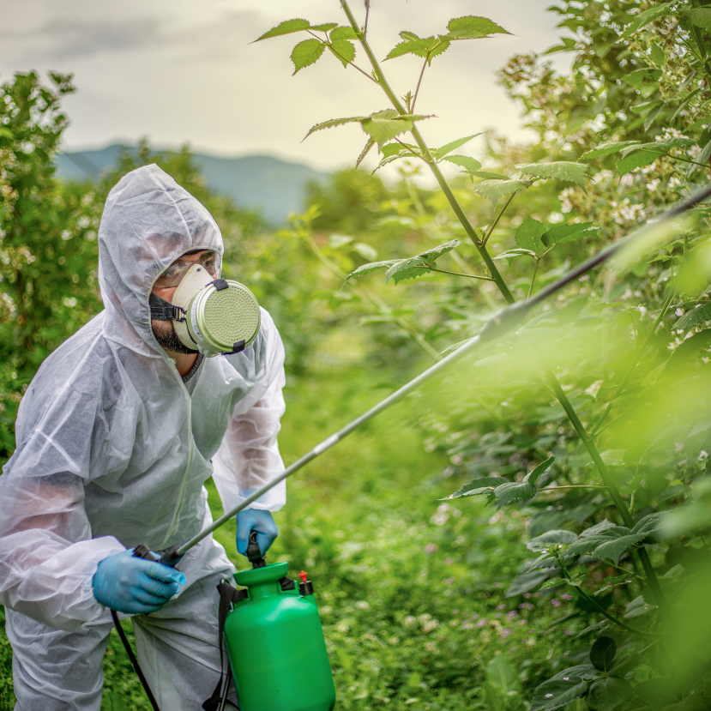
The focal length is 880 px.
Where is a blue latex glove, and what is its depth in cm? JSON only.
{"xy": [135, 583], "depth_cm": 123.8}
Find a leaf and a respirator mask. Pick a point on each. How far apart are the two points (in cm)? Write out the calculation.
Leaf: at (418, 262), depth ≈ 119.7 cm
Respirator mask: at (207, 309), depth ≈ 126.5 cm
Gap across the image ≈ 30.4 cm
Depth gap = 126.5 − 119.7 = 6.8 cm
Distance = √(gap across the image² + depth gap²) = √(30.4² + 6.8²) = 31.2 cm
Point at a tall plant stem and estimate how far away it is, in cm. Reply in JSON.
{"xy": [605, 481], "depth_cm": 122.4}
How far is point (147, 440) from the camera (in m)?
1.361
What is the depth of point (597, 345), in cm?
144.0
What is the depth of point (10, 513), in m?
1.265
